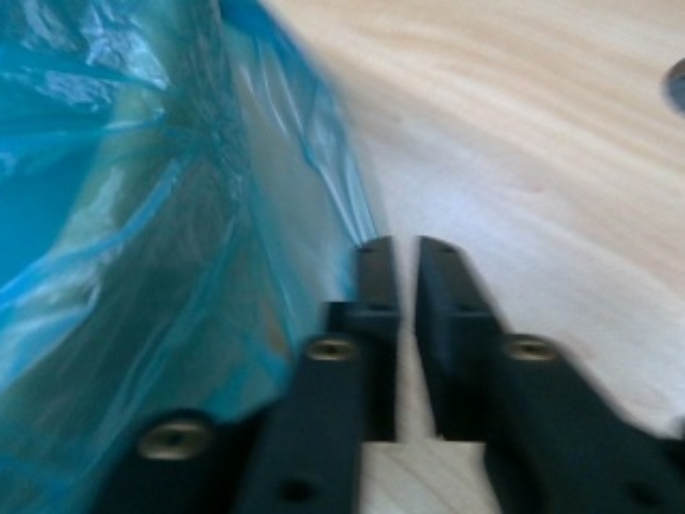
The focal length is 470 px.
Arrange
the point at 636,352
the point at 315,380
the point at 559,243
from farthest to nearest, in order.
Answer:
the point at 559,243, the point at 636,352, the point at 315,380

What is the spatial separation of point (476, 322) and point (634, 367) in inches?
6.99

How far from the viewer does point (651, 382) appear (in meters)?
0.20

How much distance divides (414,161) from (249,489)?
10.03 inches

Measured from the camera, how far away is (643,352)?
0.21 metres

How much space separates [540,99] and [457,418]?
9.85 inches

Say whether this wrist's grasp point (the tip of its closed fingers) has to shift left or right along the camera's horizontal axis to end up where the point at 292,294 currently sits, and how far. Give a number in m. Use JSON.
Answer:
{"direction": "left", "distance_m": 0.040}

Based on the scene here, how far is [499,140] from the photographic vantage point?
0.892 ft

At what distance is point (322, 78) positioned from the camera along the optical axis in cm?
33.1

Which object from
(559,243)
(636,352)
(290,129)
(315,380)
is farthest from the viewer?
(290,129)

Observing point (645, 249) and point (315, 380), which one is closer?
point (315, 380)

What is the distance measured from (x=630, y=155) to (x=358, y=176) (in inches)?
6.00

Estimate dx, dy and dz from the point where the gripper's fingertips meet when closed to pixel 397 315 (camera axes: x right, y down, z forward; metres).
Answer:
(-0.003, 0.004, -0.033)

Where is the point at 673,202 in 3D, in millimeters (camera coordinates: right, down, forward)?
(168, -28, 230)

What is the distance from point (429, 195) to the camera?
27.1cm

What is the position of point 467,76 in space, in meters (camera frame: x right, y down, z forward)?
(0.081, -0.116, 0.296)

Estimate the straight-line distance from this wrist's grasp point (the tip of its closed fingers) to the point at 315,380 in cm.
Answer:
5.0

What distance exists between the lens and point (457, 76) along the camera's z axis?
0.30m

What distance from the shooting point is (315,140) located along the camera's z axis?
0.29 m

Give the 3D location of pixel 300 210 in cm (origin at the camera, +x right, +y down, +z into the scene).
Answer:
(-2.4, -2.7, 27.6)

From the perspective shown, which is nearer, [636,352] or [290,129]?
[636,352]

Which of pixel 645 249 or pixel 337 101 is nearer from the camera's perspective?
pixel 645 249

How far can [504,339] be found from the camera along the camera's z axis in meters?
0.07

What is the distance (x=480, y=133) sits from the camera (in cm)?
27.7

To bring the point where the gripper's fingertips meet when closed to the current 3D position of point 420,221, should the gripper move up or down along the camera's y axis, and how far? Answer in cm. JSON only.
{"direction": "up", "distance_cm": 2.7}

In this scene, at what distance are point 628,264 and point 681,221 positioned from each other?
0.114ft

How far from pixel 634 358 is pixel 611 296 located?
3.1cm
